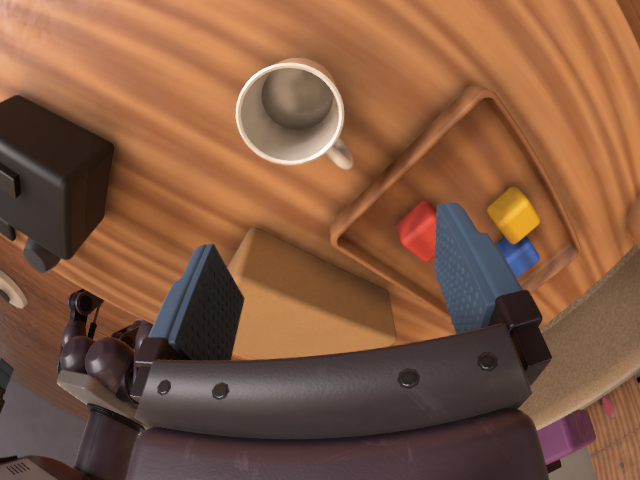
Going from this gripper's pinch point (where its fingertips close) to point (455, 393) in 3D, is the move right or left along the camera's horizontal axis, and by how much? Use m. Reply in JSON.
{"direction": "right", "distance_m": 0.023}

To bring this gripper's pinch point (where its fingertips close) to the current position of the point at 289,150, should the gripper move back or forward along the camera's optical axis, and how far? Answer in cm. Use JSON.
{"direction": "forward", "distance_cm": 13.0}

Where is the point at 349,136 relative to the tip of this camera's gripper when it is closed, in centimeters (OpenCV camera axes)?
(2.8, -12.1, 18.4)

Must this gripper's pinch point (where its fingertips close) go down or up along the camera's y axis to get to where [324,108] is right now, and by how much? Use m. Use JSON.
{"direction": "up", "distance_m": 0.144}

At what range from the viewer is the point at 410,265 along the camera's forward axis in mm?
427

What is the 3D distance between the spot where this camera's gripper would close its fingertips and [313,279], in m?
0.254

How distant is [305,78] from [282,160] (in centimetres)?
9.9

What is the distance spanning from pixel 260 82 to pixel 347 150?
0.107m

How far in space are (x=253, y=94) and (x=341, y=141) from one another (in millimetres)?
100

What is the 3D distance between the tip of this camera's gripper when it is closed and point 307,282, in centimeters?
24.5

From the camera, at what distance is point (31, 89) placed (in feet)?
0.793

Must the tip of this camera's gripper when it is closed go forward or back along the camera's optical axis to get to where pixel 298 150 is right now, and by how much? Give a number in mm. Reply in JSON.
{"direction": "forward", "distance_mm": 129}

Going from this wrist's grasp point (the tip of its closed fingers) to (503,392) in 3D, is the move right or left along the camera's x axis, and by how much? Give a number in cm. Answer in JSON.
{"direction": "right", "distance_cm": 3.3}

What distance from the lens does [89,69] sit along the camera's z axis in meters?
0.245

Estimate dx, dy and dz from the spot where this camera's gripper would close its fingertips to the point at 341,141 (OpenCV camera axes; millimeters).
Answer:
(18, -107, 160)

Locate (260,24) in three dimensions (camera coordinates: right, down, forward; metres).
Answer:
(-0.058, -0.211, 0.237)

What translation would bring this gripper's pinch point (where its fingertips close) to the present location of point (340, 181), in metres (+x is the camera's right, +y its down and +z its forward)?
(0.020, -0.077, 0.219)

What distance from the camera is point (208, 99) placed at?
28.6cm

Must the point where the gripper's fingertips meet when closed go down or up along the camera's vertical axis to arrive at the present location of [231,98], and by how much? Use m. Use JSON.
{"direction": "up", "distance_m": 0.159}

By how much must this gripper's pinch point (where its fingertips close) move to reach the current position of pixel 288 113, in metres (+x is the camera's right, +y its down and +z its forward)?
(-0.037, -0.140, 0.162)
